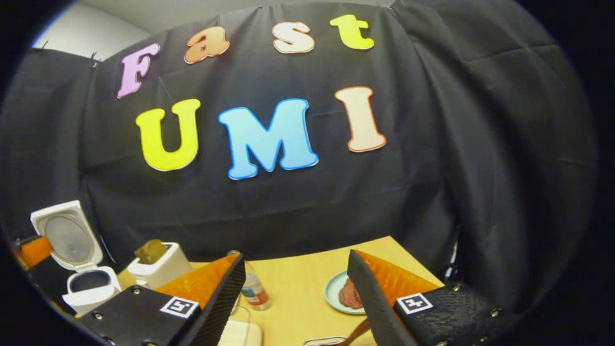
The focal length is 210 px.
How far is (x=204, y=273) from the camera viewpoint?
0.101 meters

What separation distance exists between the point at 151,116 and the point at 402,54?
1.180 m

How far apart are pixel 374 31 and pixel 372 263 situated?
112.8 cm

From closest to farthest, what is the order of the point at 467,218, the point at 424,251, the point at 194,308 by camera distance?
the point at 194,308
the point at 467,218
the point at 424,251

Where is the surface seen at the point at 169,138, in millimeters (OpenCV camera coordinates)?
(-554, -156, 679)

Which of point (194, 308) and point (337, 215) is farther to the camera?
point (337, 215)

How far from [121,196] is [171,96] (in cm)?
56.5

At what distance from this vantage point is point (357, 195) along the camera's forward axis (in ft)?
2.555

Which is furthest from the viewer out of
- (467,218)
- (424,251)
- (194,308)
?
(424,251)

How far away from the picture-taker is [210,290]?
3.25 inches

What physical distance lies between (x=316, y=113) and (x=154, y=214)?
32.70 inches

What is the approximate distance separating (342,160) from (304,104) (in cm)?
28.3

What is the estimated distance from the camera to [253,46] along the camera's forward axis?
70.8 cm

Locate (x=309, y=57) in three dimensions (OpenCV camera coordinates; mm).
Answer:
(15, -556, 741)

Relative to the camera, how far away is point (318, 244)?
2.555 ft

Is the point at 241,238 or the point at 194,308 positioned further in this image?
the point at 241,238

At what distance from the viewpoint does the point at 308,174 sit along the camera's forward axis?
759mm

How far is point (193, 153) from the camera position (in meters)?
0.698

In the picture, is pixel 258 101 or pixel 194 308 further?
pixel 258 101

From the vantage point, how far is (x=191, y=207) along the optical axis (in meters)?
0.710

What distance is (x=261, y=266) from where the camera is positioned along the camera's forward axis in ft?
2.101

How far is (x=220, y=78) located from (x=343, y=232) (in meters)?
0.872

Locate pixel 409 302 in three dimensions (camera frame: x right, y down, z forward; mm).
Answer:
(46, 65, 64)
